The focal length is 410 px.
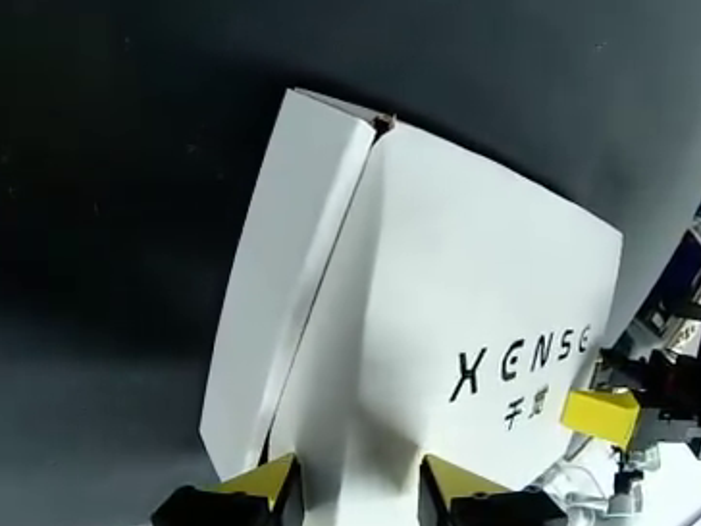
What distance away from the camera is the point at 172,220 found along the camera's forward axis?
0.352 feet

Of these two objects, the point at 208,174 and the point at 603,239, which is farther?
the point at 603,239

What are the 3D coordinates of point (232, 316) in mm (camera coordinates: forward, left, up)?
(123, 37, -16)

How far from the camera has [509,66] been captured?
0.14 metres

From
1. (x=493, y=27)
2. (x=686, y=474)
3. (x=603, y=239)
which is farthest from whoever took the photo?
(x=686, y=474)

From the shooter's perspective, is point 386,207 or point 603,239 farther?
point 603,239

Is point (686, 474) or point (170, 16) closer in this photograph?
point (170, 16)

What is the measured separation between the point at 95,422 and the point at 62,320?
5.0 centimetres

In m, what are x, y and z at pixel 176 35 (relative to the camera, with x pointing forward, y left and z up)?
(0.081, 0.042, 0.056)

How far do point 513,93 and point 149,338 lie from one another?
0.17 meters

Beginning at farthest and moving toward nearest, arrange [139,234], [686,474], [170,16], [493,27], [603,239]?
[686,474]
[603,239]
[493,27]
[139,234]
[170,16]

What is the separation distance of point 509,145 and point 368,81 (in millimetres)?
81

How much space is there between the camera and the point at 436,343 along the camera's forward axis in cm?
10.4

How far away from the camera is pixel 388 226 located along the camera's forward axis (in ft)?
0.28

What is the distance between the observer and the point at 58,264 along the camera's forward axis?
92mm

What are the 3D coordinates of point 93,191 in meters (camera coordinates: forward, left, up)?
(0.090, 0.066, 0.020)

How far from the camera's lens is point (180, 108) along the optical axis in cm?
9.2

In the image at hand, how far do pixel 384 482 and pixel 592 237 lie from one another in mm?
145

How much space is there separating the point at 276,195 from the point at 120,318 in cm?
6.3

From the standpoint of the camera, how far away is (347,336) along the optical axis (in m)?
0.09

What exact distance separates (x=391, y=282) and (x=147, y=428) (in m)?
0.12

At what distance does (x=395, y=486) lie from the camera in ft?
0.35

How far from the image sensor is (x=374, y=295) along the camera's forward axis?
0.09 metres
